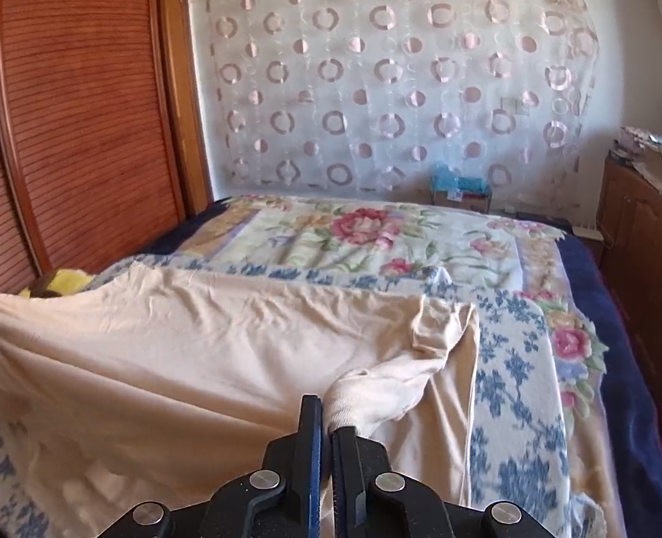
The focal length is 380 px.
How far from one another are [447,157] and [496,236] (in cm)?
89.7

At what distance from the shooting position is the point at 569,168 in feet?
5.653

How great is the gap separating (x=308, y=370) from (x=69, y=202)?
103.9 centimetres

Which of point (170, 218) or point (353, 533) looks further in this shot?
point (170, 218)

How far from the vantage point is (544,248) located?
1.157 meters

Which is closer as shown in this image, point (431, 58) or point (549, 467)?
point (549, 467)

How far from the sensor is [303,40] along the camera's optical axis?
1862 millimetres

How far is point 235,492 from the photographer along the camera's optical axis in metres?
0.067

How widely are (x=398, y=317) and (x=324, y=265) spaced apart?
0.710 metres

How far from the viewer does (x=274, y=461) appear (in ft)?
0.268

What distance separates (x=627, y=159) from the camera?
142.7 centimetres

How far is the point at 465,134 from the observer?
6.186 feet

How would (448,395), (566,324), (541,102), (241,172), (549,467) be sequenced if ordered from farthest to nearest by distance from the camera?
1. (241,172)
2. (541,102)
3. (566,324)
4. (448,395)
5. (549,467)

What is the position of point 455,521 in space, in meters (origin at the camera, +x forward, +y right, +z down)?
(0.062, 0.027, 0.051)

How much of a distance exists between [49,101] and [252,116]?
149.1cm

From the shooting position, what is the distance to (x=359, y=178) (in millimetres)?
2179

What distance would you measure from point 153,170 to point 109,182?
225 mm

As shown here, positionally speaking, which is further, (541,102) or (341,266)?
(541,102)

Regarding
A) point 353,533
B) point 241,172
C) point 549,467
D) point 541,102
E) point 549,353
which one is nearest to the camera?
point 353,533

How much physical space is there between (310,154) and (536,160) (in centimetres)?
130.6

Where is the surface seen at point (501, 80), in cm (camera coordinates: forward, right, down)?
(166.6, 89.3, -102.1)

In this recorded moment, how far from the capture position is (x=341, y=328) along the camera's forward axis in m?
0.358

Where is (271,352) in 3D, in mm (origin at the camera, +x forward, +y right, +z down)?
(313, -51, 71)
